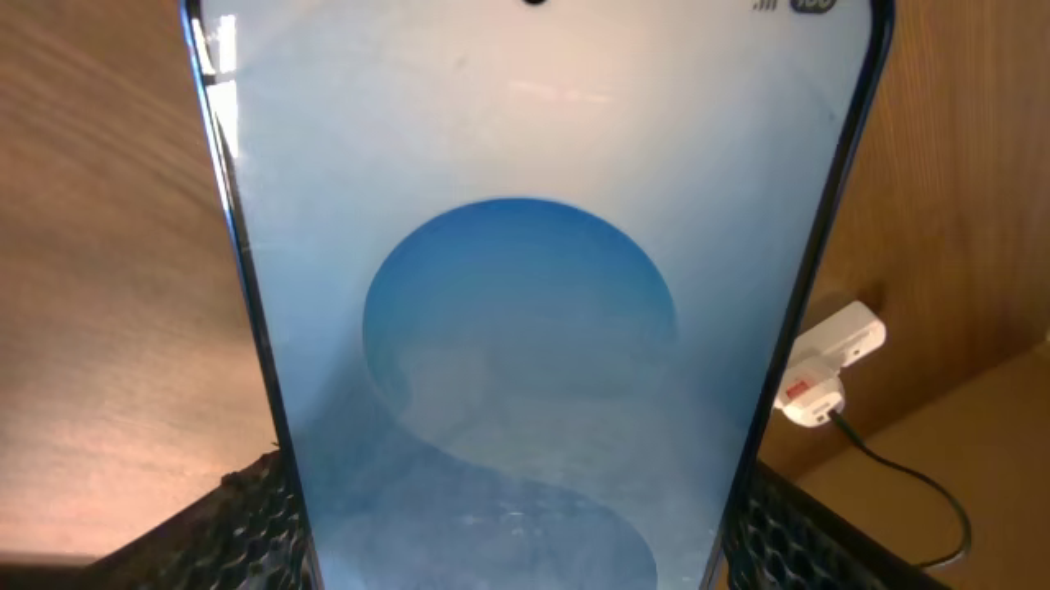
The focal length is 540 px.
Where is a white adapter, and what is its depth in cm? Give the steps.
Position in the image: (844, 338)
Edge pixels: (791, 420), (862, 306)
Size in pixels = sqrt((862 - 791)^2 + (420 - 306)^2) = 134 px
Real size: about 11.3 cm
Depth = focal length * real size / size in pixels = 540 * 11.3 / 134 = 45.5 cm
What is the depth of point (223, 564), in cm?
6.8
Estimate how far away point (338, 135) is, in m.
0.063
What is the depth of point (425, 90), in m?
0.061
